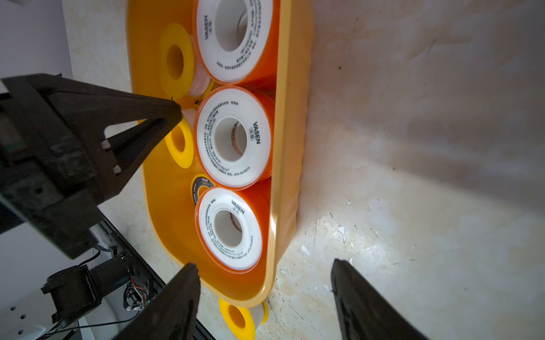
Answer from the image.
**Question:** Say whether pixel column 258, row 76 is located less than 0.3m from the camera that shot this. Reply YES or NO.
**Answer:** YES

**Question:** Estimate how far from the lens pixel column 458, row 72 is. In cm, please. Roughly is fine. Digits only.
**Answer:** 11

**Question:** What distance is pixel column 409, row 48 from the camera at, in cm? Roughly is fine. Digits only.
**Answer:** 12

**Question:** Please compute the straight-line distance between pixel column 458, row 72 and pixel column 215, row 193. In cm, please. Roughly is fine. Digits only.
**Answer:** 18

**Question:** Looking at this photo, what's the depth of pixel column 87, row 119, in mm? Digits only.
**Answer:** 108

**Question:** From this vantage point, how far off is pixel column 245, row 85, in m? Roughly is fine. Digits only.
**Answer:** 0.14

